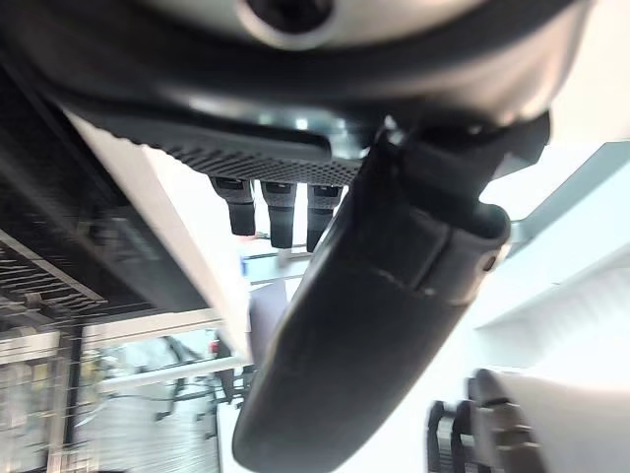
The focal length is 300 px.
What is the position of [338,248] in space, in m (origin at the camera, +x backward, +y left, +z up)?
(-0.060, -0.002, 0.000)

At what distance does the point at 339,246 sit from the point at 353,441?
6.0 centimetres

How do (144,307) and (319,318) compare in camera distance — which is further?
(144,307)

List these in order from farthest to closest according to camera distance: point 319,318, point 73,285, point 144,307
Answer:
point 144,307 → point 73,285 → point 319,318

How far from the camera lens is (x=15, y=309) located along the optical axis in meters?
0.54

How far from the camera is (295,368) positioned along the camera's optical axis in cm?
7.4

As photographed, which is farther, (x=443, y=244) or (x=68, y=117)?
(x=68, y=117)

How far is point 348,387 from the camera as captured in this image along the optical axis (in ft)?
0.24

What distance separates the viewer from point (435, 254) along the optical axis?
53mm

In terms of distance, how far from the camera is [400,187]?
54 millimetres

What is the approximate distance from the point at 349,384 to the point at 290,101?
64 mm

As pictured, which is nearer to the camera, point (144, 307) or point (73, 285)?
point (73, 285)

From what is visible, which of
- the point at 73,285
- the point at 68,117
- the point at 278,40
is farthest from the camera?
the point at 73,285

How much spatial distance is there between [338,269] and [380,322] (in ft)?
0.05

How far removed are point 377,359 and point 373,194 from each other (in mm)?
39

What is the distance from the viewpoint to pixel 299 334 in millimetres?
71

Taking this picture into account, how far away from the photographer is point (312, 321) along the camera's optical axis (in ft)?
0.22

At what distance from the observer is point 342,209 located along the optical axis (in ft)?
0.20

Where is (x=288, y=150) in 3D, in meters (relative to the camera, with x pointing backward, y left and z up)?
(-0.058, 0.008, 0.019)

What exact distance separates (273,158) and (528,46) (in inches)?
1.90

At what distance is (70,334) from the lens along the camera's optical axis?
633 millimetres

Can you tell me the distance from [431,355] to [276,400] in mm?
45

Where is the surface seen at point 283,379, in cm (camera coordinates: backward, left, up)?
(-7.8, 1.2, -3.4)
